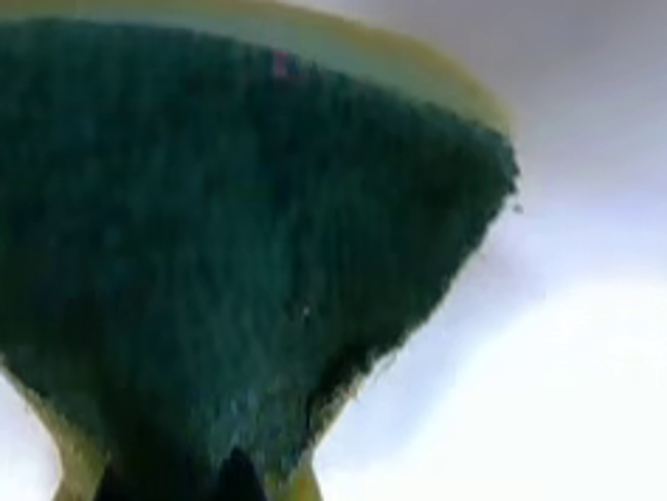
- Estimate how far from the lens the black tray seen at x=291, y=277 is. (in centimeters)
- This photo doesn't show any black tray.
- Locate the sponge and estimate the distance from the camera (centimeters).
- x=201, y=218, 8.0 centimeters
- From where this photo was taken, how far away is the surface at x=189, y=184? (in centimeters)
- It's about 8.0 centimeters away.
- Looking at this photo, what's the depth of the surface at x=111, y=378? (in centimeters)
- It's 8.1 centimeters away.
